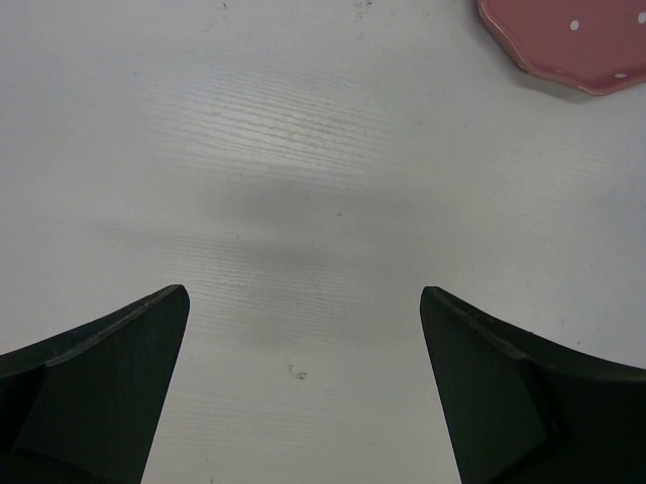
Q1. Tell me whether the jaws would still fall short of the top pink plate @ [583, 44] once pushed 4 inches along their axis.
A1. Yes

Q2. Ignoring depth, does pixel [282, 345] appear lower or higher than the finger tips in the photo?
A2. Lower

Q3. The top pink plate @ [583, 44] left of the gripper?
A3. No

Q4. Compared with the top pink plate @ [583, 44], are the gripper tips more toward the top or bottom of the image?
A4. Bottom

